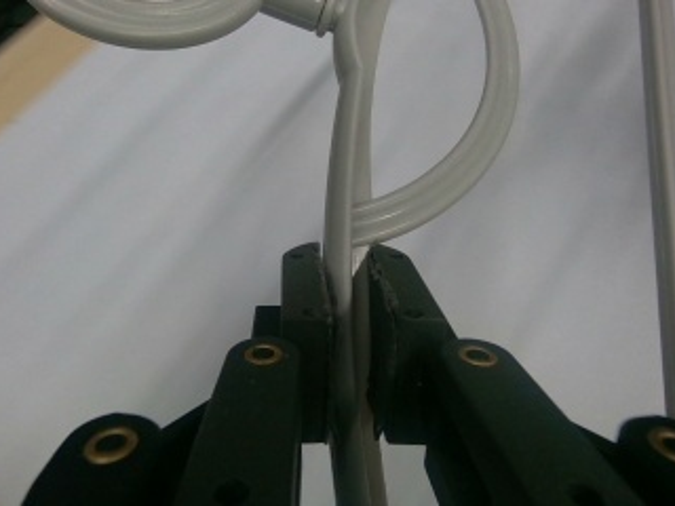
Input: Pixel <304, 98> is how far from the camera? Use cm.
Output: 30.1 cm
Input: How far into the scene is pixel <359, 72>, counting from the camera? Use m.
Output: 0.110 m
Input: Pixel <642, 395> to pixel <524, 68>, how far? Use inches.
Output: 7.9 in
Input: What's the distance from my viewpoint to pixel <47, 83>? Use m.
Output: 0.342 m
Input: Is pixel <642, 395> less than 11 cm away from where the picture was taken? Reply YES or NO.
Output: NO
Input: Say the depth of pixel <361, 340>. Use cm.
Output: 9.1 cm
